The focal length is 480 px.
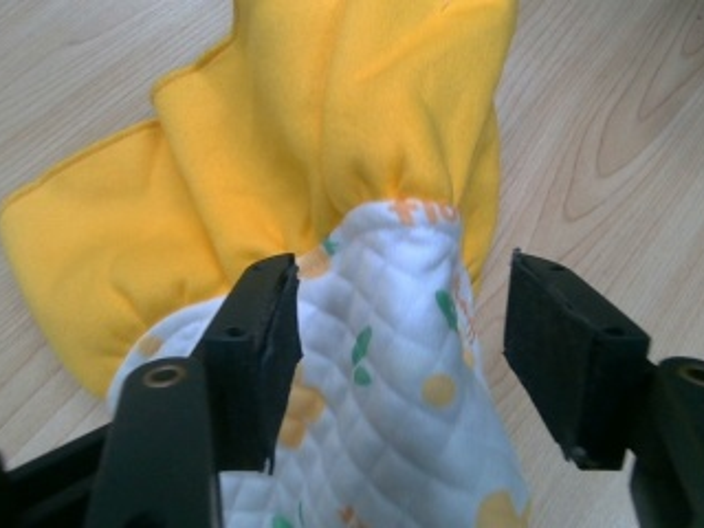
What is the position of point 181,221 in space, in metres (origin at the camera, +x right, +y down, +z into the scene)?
(-0.067, -0.017, 0.187)

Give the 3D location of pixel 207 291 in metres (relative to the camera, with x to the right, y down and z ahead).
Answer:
(-0.054, 0.010, 0.180)

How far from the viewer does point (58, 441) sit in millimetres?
163

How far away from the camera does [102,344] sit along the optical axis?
167 millimetres

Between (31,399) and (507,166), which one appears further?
(507,166)

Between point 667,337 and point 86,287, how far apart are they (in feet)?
0.725

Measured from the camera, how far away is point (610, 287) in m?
0.191

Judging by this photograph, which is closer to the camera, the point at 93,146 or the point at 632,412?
the point at 632,412

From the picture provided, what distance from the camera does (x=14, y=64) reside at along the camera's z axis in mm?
213

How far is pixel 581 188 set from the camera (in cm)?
20.6

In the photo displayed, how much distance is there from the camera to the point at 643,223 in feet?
0.661

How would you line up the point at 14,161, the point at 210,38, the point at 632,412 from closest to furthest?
the point at 632,412 → the point at 14,161 → the point at 210,38

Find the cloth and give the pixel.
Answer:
(328, 199)

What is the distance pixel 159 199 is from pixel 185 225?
0.057ft

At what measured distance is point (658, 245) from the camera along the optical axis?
0.652 feet

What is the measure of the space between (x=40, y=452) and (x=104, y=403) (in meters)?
0.025

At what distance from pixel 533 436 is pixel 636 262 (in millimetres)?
85

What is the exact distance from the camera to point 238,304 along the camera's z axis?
0.084 metres
